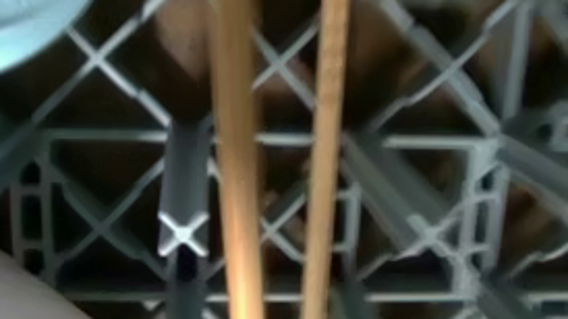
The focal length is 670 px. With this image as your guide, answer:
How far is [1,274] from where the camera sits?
0.158m

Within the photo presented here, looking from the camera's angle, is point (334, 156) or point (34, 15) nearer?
point (34, 15)

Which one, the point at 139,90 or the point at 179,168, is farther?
the point at 139,90

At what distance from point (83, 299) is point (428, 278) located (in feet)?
0.392

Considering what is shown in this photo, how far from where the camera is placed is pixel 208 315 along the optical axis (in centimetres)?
23.0

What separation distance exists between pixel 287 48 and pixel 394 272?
90 mm

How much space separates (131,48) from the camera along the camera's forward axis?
0.209 m

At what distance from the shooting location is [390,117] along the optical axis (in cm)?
22.4

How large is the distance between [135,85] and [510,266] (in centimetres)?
14.5

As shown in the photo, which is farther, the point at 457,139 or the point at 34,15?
the point at 457,139

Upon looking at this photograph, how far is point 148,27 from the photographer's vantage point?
0.686 feet

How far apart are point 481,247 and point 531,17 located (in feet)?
0.259

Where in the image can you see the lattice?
(533, 199)

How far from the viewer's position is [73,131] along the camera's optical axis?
0.207 meters

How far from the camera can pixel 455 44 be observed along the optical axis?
8.66 inches

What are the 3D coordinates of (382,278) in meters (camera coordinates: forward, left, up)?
(0.239, -0.034, -0.042)

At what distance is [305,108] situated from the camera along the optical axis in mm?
220

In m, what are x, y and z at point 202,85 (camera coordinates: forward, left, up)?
(0.215, 0.026, 0.024)
